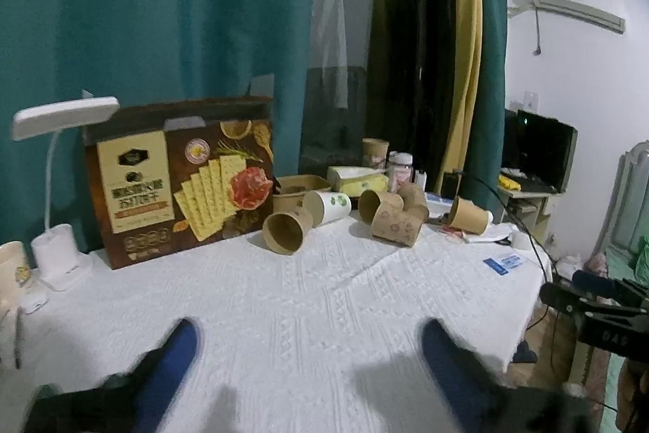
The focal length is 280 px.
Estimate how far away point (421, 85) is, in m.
1.03
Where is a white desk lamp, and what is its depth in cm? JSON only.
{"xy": [63, 264], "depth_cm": 35.2}
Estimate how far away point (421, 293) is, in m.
0.39
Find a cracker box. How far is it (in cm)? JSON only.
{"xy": [178, 176], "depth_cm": 41.6}
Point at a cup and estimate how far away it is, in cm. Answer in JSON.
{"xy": [369, 202], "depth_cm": 60.3}
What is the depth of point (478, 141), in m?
0.97
